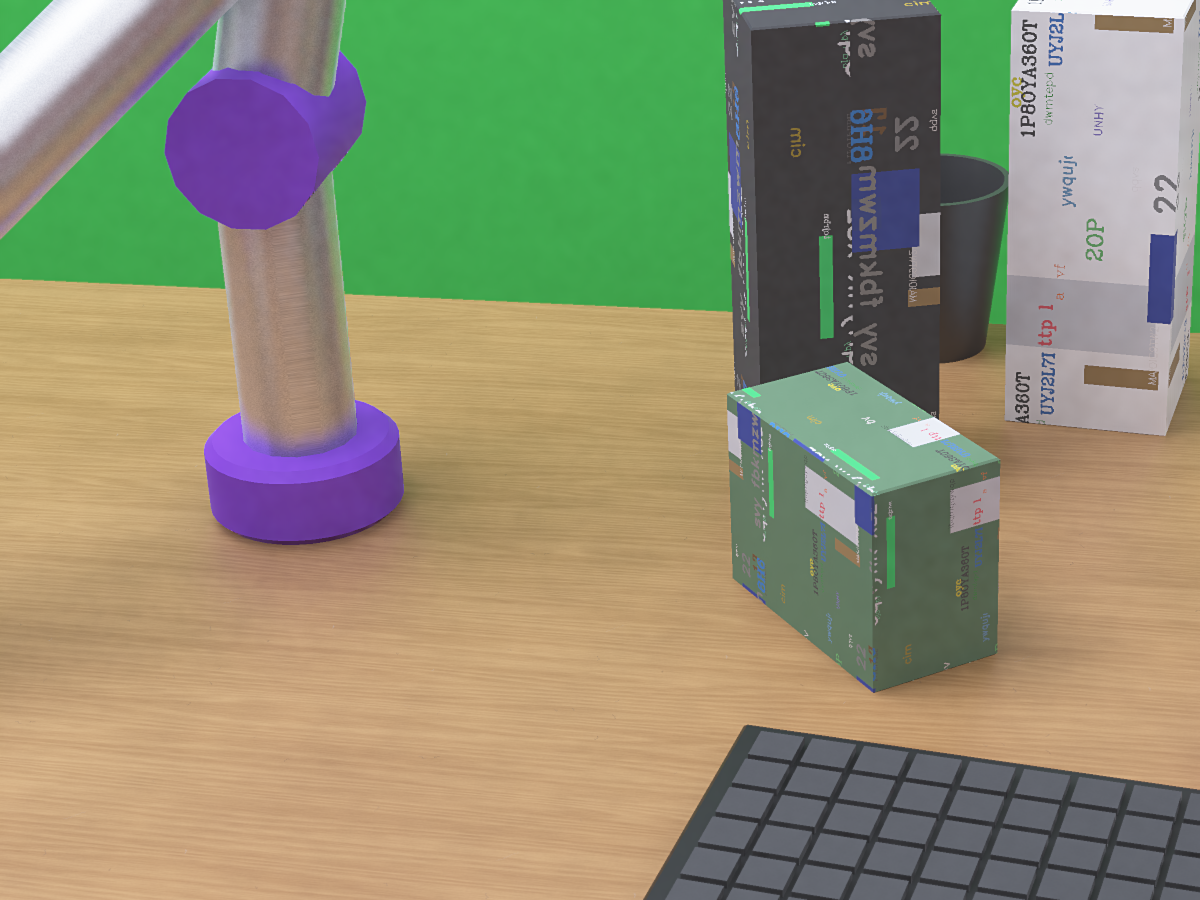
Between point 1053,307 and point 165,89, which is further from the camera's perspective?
point 165,89

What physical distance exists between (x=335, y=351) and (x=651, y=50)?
1.800ft

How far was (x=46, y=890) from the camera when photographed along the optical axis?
91.8cm

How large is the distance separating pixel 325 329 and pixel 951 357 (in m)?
0.324

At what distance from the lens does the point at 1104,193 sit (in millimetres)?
1156

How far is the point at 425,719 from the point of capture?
1.007 meters

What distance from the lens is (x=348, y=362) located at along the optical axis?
1142 millimetres

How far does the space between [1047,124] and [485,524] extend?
297 mm

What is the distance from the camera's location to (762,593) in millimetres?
1072

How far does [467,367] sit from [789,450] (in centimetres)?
31.7

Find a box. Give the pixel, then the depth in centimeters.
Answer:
(835,189), 108.5 centimeters

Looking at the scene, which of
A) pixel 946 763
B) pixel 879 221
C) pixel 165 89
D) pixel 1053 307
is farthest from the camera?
pixel 165 89

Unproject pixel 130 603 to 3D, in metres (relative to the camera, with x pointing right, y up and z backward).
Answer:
(-0.194, -0.063, -1.102)

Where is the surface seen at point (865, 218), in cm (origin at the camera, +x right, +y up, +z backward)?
(10.8, 9.5, -109.2)

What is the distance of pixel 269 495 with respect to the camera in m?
1.129

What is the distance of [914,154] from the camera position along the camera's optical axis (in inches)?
42.62

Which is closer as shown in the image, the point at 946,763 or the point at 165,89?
the point at 946,763

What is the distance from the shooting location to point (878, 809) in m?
0.910
